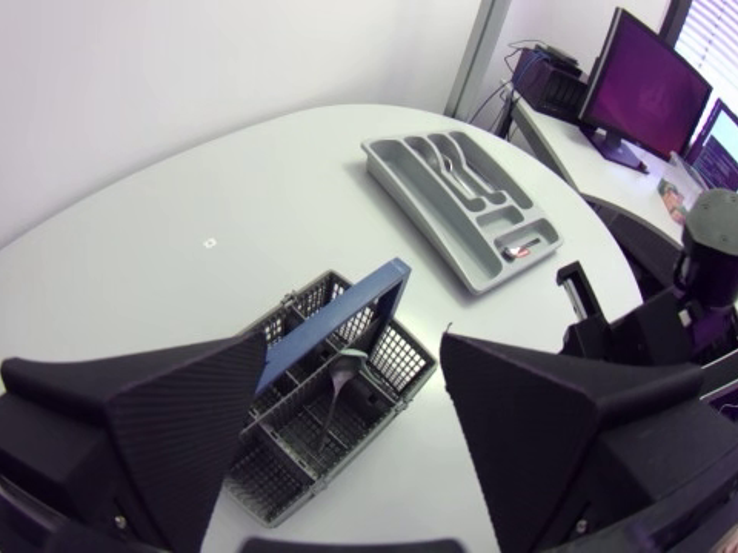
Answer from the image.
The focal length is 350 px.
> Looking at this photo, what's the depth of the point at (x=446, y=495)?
35.1cm
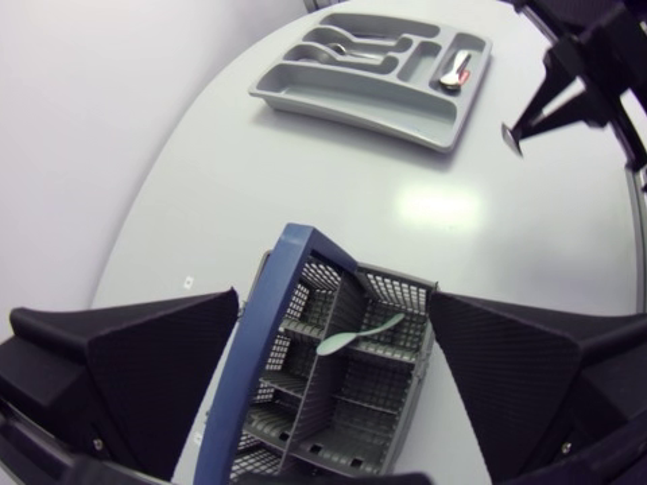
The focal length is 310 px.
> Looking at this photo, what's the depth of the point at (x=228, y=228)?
44.6cm
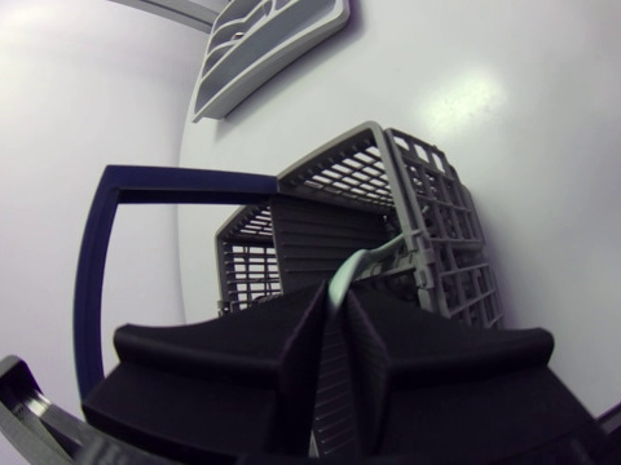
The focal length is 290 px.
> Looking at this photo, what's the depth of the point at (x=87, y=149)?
56.6cm
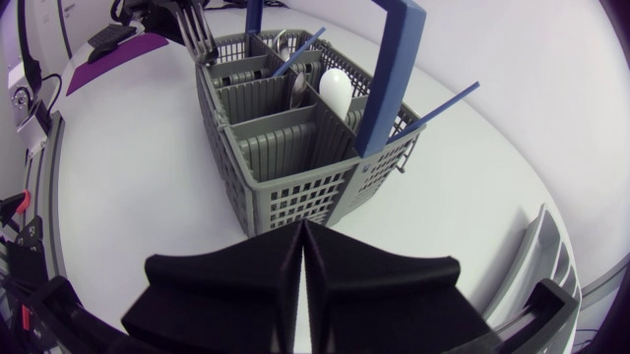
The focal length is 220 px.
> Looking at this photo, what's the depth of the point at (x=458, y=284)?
19.4cm
